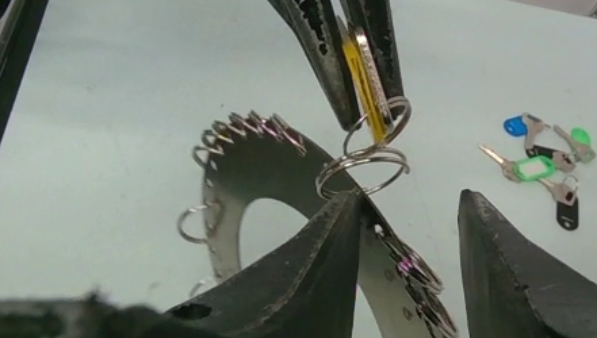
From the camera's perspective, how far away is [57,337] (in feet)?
0.122

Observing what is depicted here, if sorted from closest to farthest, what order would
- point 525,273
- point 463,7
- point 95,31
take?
point 525,273
point 95,31
point 463,7

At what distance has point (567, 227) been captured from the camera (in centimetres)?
49.4

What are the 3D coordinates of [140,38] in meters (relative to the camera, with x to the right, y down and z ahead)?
(-0.133, -0.113, 0.528)

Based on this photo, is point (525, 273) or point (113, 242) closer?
point (525, 273)

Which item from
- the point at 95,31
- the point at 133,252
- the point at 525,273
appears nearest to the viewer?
the point at 525,273

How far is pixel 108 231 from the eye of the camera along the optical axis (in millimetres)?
411

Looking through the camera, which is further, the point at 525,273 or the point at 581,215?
the point at 581,215

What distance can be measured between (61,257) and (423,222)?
254mm

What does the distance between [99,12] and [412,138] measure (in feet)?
0.963

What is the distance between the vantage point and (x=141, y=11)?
55.0 cm

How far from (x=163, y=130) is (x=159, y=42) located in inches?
3.98

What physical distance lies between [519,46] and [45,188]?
51.2cm

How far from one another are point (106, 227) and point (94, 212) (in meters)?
0.014

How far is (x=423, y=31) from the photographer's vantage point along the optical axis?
630 mm

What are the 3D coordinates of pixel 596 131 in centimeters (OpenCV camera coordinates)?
(32.5, -4.0, 59.0)

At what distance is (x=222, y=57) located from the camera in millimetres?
534

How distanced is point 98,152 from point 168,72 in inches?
3.85

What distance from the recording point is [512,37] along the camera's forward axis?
2.182 ft

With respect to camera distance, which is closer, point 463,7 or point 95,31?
point 95,31

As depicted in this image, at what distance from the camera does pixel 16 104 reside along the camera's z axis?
0.460m

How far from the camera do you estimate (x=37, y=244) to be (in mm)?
398

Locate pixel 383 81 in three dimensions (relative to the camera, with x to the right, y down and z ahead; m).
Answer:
(0.019, -0.019, 0.127)
